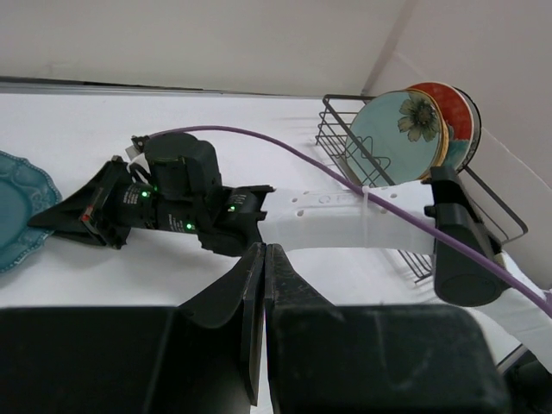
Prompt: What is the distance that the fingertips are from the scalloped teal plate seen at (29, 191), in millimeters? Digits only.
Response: 416

